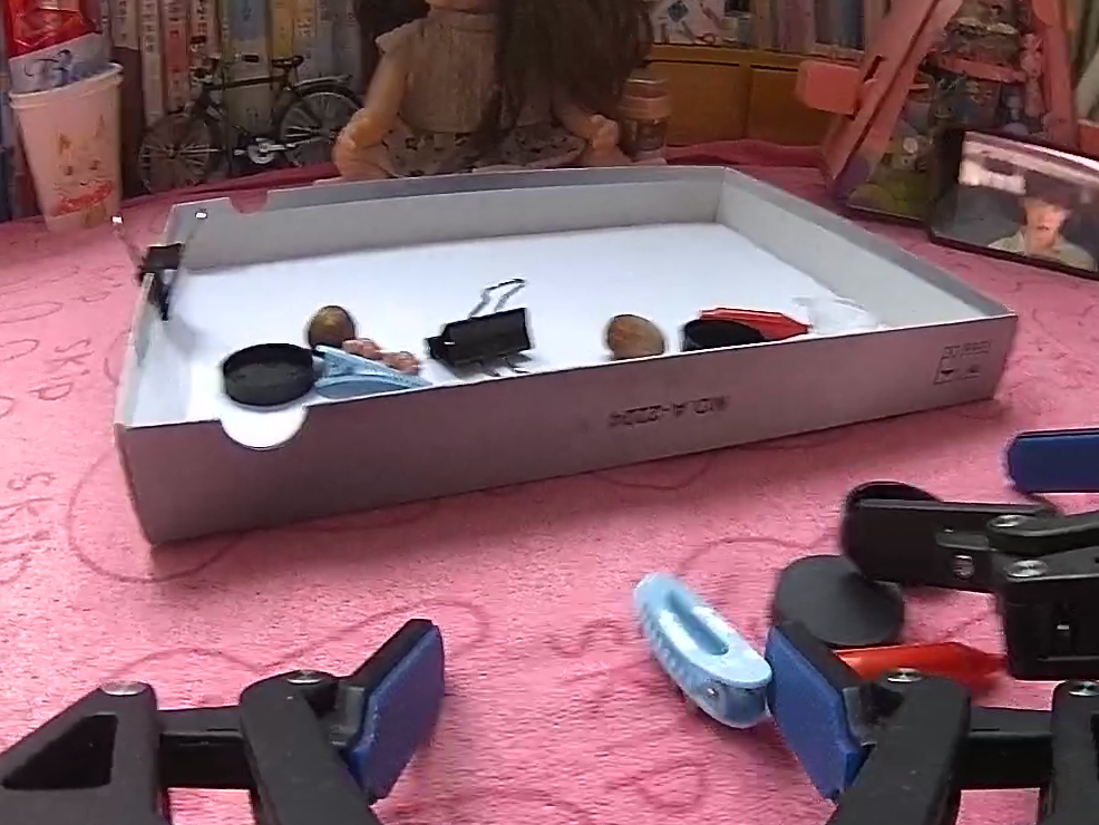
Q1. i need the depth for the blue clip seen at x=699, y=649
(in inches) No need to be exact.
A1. 6 inches

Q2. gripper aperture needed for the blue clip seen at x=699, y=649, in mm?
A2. 16 millimeters

